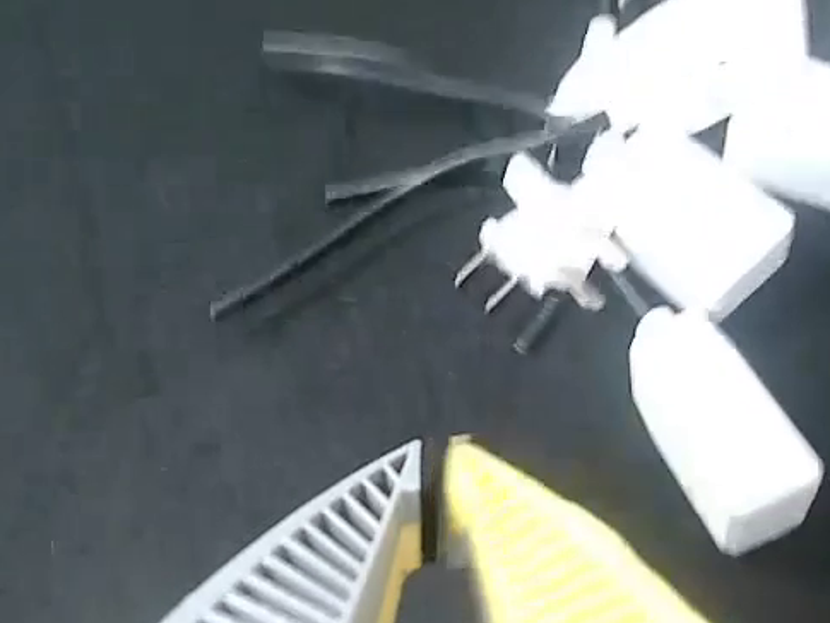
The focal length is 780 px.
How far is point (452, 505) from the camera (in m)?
0.117
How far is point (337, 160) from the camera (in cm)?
24.9
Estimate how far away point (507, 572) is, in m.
0.097
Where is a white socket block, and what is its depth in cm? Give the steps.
Pixel: (741, 461)
Endpoints: (649, 314), (786, 531)
Size in pixels = sqrt((786 - 649)**2 + (531 - 314)**2) = 257 px
Actual size ~ 5.6 cm
Distance = focal length * actual size / size in pixels = 780 * 5.6 / 257 = 17.0 cm
